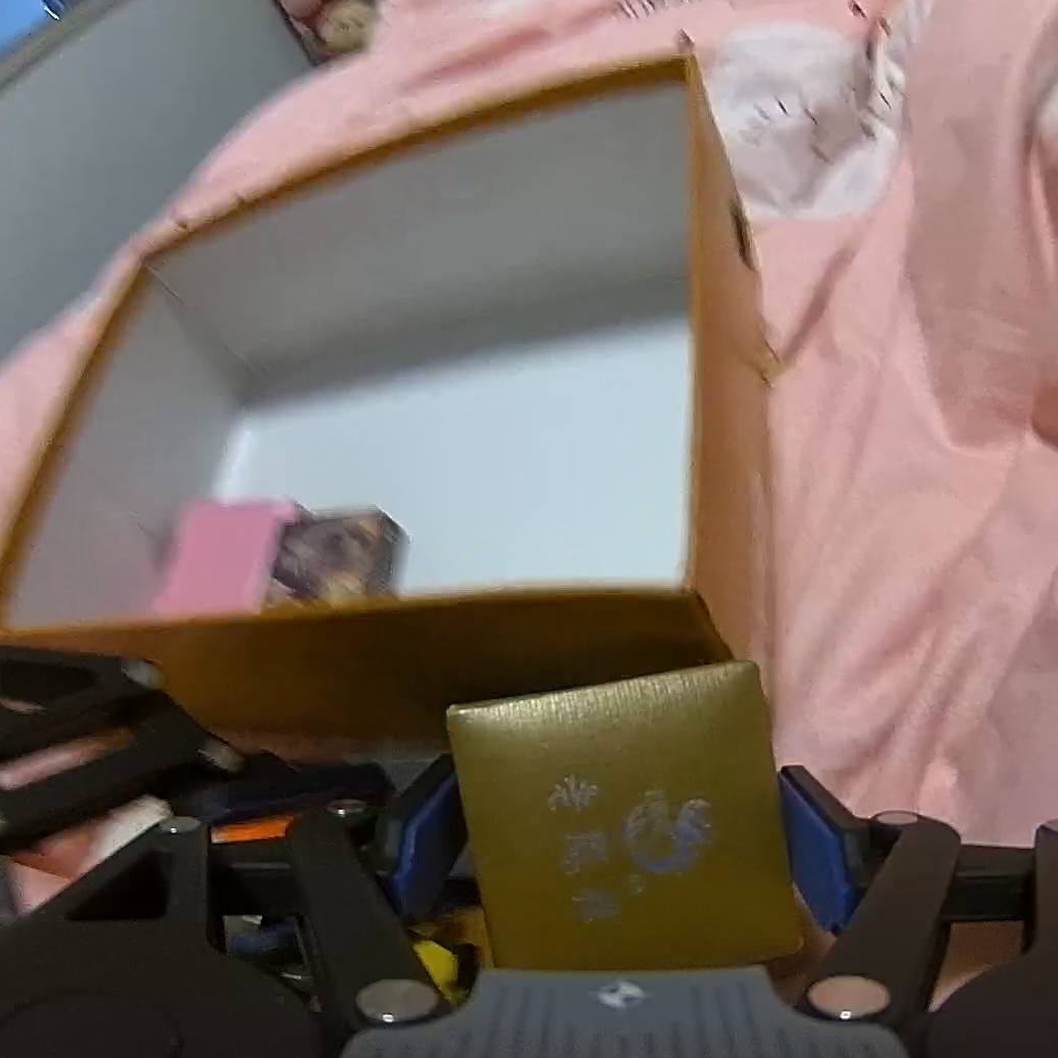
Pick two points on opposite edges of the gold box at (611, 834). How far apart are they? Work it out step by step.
Actual size ≈ 5.2 cm
Edge pixels: (473, 859), (780, 805)
Size in the image = √((780 - 473)² + (859 - 805)²) = 312 px
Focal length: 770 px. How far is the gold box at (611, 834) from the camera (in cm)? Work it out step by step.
Depth = focal length · actual size / size in the image = 770 · 5.2 / 312 = 12.8 cm
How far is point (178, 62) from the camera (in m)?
1.22
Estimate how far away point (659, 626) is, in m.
0.16
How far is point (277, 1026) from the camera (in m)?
0.05
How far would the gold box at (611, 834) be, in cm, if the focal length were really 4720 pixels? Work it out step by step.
Depth = focal length · actual size / size in the image = 4720 · 5.2 / 312 = 78.7 cm
